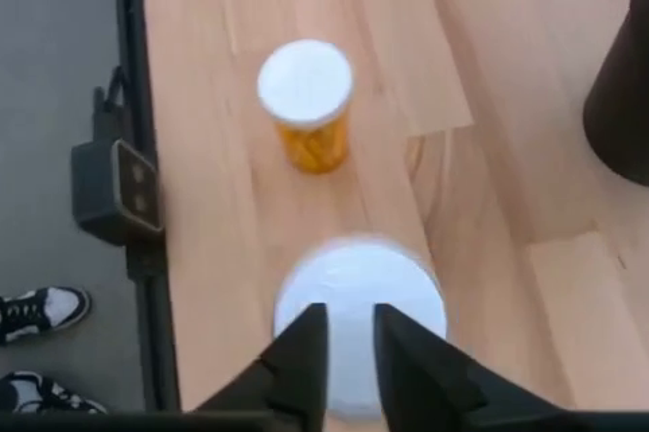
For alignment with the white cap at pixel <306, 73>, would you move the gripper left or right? Left.
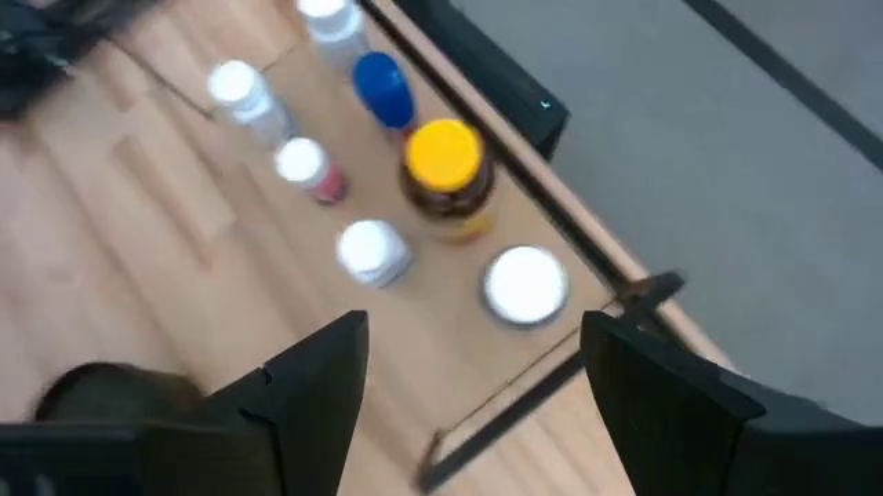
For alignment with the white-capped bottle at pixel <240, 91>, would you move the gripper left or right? Left.
